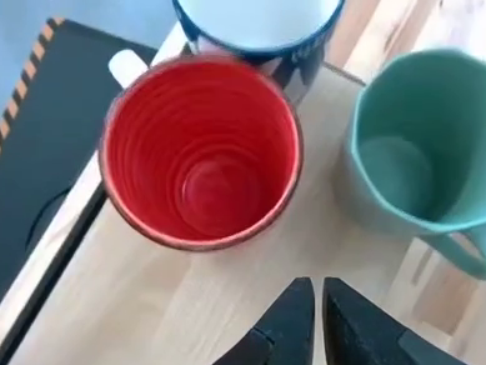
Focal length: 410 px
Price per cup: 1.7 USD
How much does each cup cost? Each cup costs 1.7 USD.
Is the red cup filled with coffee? No, the red cup is empty.
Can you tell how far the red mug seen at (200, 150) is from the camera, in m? Looks like 0.236 m.
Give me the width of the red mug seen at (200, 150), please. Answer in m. It measures about 0.085 m.
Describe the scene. Three cups stand close together on a pale wood surface: one with a red inside, one green-teal, and one blue and white. Dark gripper fingers reach in from the bottom edge. A dark panel and some orange and black striped tape are at the upper left.
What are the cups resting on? They are on a light wooden surface.
